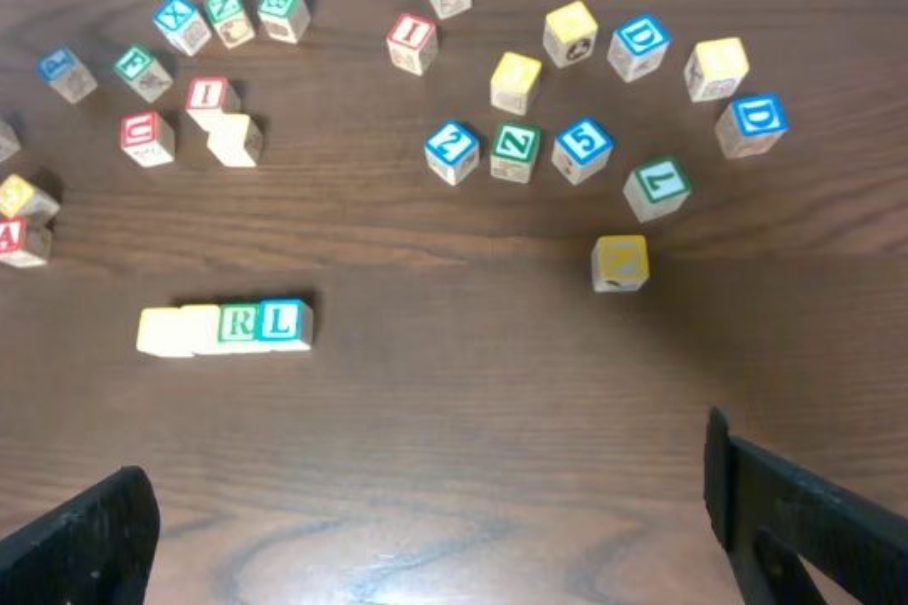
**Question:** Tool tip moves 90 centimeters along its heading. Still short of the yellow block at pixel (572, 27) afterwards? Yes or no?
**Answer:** no

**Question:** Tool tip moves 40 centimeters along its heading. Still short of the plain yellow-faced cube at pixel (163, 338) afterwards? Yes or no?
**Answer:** no

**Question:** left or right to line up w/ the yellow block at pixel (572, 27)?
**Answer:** The answer is right.

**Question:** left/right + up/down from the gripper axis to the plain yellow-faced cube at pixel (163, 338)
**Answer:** To center the plain yellow-faced cube at pixel (163, 338) on the tool axis, the gripper moves 18.2 centimeters left and 11.6 centimeters down.

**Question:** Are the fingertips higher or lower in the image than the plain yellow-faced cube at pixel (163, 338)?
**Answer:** The fingertips are lower in the image.

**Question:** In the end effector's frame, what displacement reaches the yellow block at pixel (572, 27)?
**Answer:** The TCP reaches the yellow block at pixel (572, 27) after a tool-frame translation of 11.8 centimeters right, 8.9 centimeters up and 39.6 centimeters forward.

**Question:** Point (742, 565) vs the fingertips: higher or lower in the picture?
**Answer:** In the picture, point (742, 565) appears lower than the fingertips.

